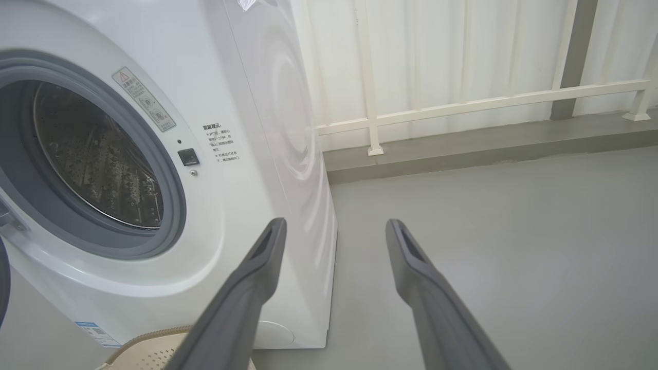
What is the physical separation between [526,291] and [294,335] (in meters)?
0.531

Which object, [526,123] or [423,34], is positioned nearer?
[423,34]

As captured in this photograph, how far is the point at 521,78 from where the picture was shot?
1.048 meters

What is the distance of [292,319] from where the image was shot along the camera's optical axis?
18.68 inches

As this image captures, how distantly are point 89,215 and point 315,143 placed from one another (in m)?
0.509

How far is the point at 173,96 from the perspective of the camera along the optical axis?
0.273m

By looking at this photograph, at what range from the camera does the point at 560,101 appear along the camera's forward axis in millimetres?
1151

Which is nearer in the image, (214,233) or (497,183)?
(214,233)

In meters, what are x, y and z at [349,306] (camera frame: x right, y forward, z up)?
(0.054, 0.629, -0.253)

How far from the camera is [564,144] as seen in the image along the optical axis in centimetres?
99.3

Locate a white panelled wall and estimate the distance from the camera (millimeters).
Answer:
(462, 52), 1016 millimeters

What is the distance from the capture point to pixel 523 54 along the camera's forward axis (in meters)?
1.001

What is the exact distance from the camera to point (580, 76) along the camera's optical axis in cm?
104.8

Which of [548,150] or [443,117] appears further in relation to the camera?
[443,117]

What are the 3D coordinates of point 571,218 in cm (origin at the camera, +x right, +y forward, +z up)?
(72.4, 72.2, -3.9)

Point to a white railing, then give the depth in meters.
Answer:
(478, 105), 1.104 meters

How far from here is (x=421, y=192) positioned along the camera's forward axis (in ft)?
3.276

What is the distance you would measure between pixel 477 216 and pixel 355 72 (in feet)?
2.554

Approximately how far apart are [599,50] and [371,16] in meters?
0.986
